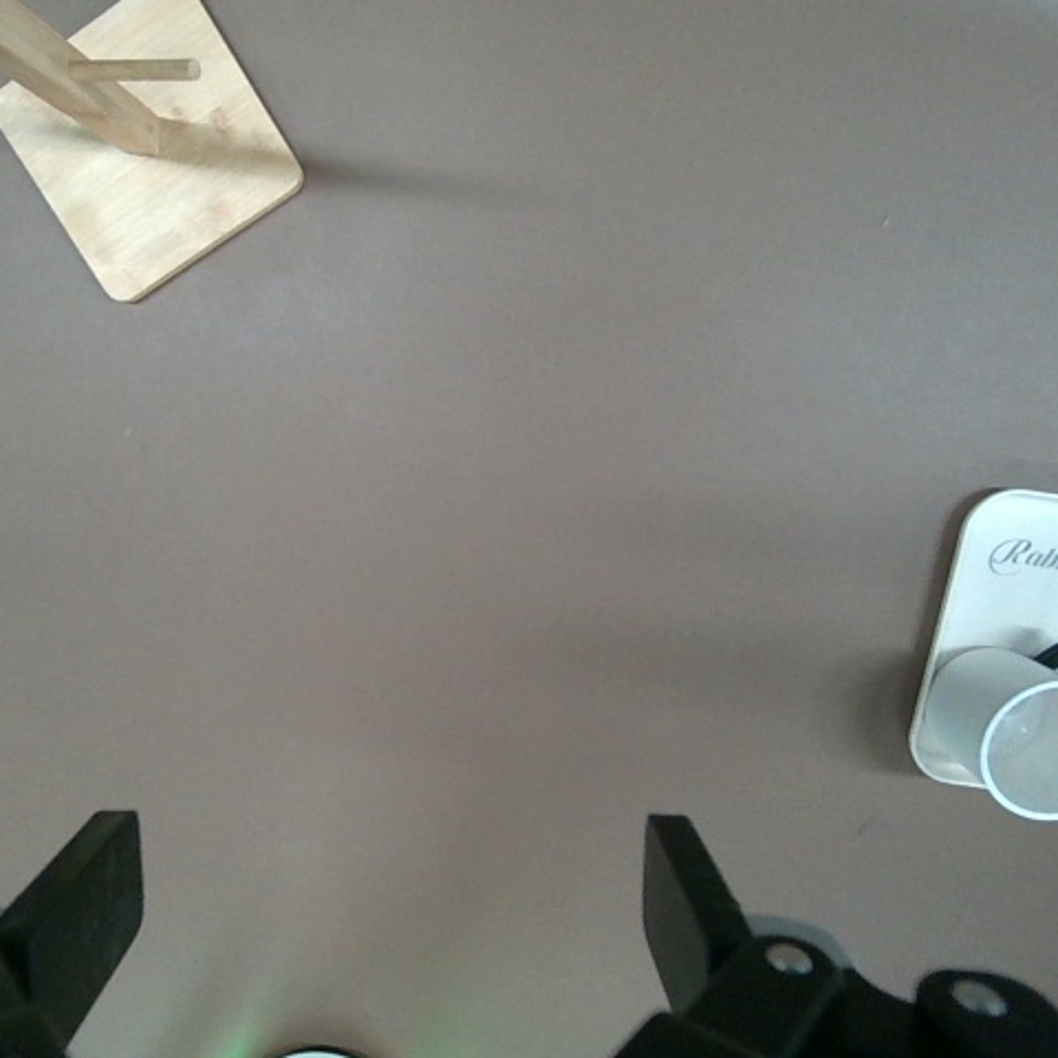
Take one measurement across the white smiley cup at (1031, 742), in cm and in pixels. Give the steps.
Actual size ≈ 10.4 cm
Edge pixels: (1029, 657), (1034, 818)
Apparent size = √((1034 − 1029)² + (818 − 657)²) = 161 px
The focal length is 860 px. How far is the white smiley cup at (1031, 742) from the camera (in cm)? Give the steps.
Distance from the camera = focal length × actual size ÷ apparent size = 860 × 10.4 ÷ 161 = 55.6 cm
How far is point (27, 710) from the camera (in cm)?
65.7
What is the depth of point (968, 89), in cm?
55.5
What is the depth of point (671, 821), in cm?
14.2
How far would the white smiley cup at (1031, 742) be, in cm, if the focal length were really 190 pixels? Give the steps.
Distance from the camera = focal length × actual size ÷ apparent size = 190 × 10.4 ÷ 161 = 12.3 cm
